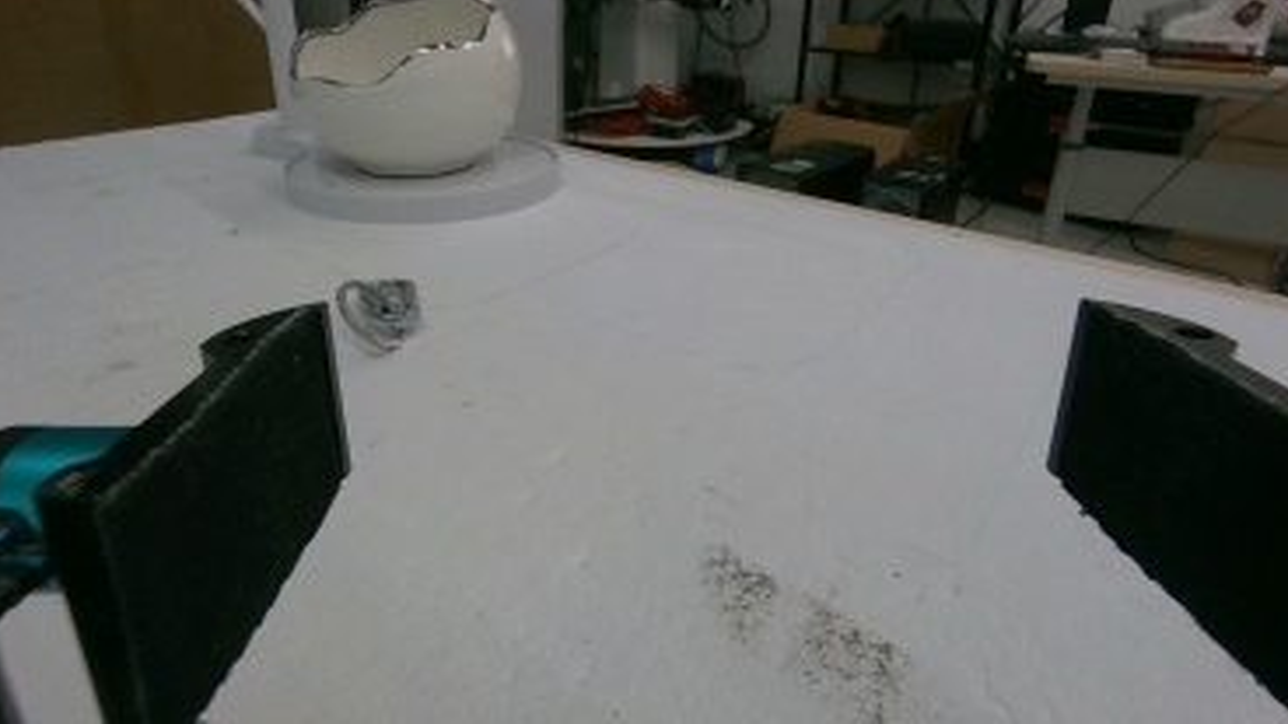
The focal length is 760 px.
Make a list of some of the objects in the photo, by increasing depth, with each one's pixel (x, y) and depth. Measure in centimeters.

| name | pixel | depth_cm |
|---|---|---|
| silver metal ring | [383, 313] | 29.9 |
| black storage box | [911, 187] | 170.1 |
| black storage box | [827, 169] | 174.4 |
| cardboard box | [1240, 260] | 176.1 |
| cardboard box | [890, 131] | 247.5 |
| black storage box | [929, 40] | 272.9 |
| cardboard box | [838, 36] | 300.6 |
| white desk | [586, 138] | 317.1 |

